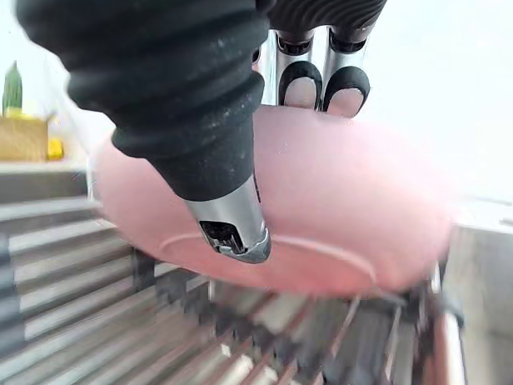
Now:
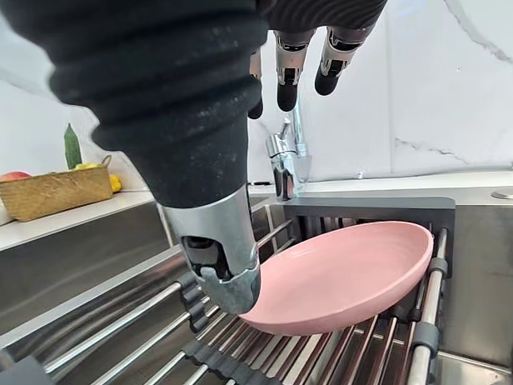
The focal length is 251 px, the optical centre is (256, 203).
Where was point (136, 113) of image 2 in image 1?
on the gripper
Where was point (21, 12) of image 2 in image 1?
on the gripper
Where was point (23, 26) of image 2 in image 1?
on the gripper
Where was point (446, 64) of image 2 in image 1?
[469, 63]
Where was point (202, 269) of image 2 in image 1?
on the gripper
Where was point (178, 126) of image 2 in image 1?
on the gripper
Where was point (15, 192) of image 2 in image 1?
out of view
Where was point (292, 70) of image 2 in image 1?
moved
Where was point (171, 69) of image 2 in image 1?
on the gripper
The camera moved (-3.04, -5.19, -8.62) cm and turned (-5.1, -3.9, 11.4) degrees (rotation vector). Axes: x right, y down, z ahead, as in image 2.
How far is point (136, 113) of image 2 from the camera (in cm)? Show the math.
Match in image 1: it moves with the camera, so can't triangulate
Estimated depth ≈ 5.2 cm
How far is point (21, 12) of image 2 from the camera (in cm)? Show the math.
Match in image 1: it moves with the camera, so can't triangulate
Estimated depth ≈ 4.0 cm
